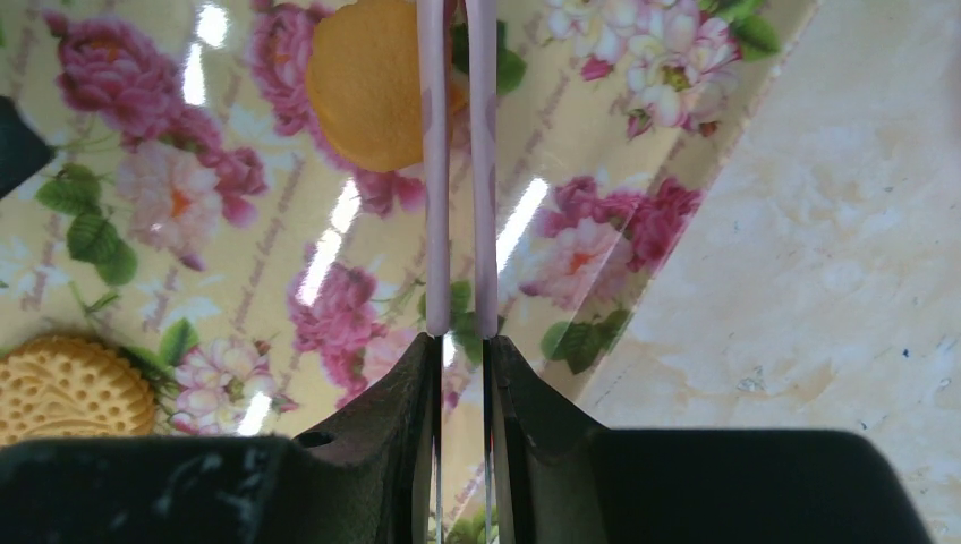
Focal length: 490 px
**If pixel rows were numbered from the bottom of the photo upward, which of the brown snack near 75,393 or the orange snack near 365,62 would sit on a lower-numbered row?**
the brown snack

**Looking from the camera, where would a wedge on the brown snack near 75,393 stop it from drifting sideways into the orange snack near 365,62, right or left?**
right

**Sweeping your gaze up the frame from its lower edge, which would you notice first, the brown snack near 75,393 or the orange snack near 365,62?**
the brown snack

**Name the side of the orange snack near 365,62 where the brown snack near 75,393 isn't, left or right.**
right

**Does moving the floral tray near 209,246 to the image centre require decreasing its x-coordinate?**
no

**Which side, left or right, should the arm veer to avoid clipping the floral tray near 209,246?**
right

